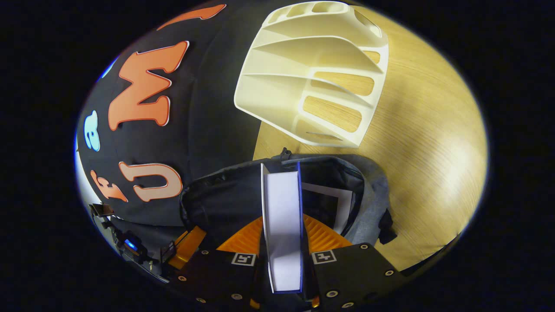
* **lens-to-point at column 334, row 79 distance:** 25 cm
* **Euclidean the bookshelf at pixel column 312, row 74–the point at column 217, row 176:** 36 cm
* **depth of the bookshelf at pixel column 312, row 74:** 30 cm
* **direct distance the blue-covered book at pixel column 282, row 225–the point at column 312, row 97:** 34 cm
